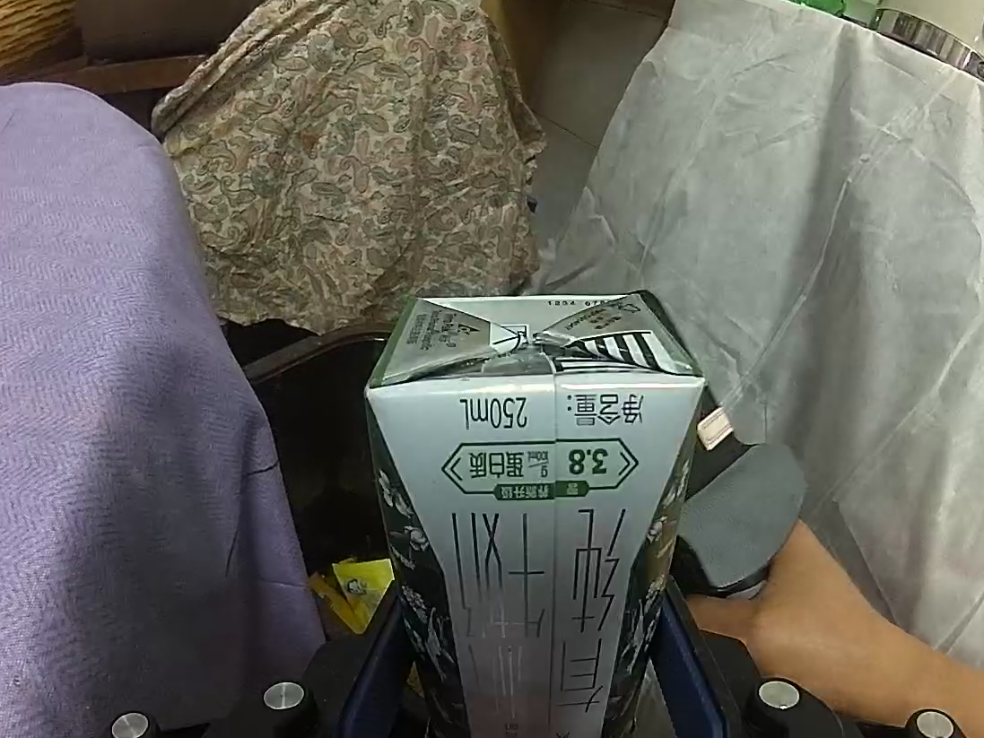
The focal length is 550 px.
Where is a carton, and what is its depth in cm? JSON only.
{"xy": [533, 429], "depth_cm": 7.1}
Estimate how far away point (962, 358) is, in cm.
28.0
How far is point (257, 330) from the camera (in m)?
0.76
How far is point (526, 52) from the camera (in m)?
0.97
